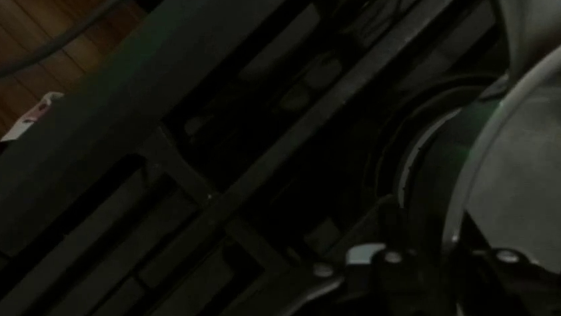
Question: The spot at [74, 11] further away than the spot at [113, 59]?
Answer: Yes.

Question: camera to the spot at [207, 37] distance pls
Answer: 8.3 inches.

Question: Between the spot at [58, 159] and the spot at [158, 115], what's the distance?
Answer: 1.7 inches.

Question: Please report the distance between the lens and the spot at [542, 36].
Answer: 5.2 inches.

